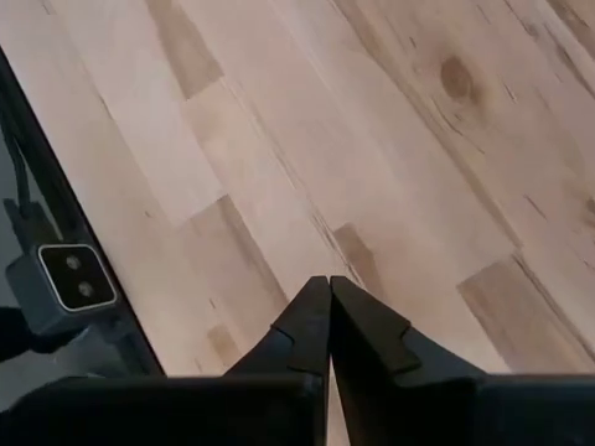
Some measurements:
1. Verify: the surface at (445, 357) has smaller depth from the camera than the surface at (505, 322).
Yes.
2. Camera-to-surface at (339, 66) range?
Maybe 25.3 cm.
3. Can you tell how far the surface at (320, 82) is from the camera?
The depth is 25.4 cm.
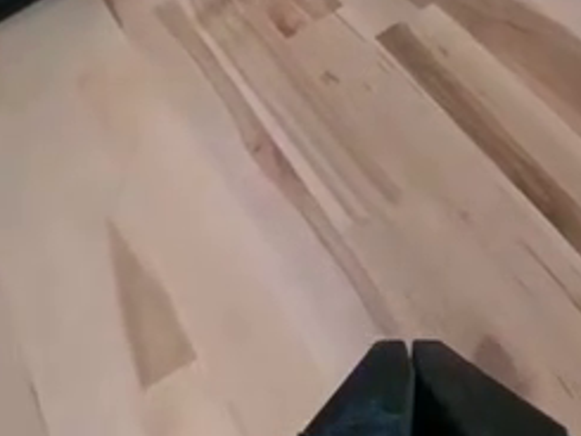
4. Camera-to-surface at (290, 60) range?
Maybe 48.7 cm.
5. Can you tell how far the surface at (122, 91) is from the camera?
The depth is 51.8 cm.
